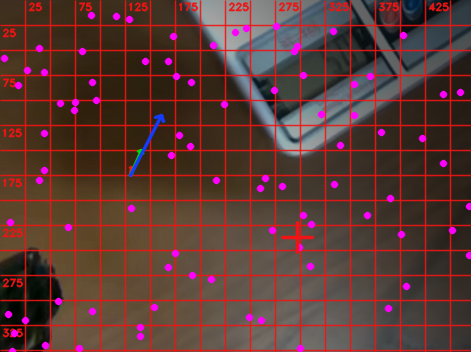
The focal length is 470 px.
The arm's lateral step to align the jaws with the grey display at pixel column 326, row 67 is 2.6 cm to the right.
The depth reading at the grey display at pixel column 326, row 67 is 23.9 cm.
